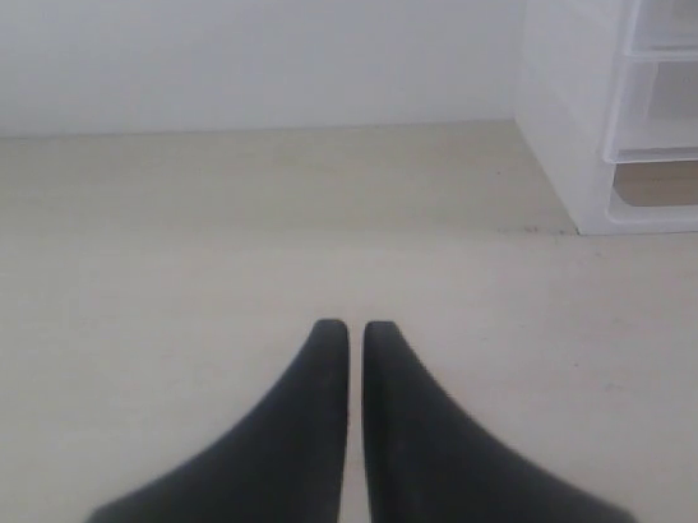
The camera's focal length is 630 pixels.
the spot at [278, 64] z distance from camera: 50.2 cm.
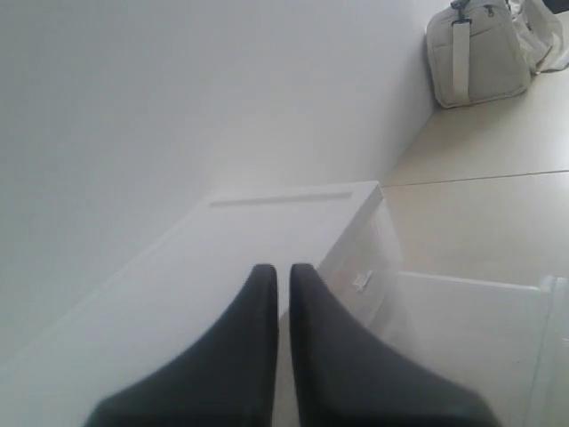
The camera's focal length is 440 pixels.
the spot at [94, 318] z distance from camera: 41.3 cm.
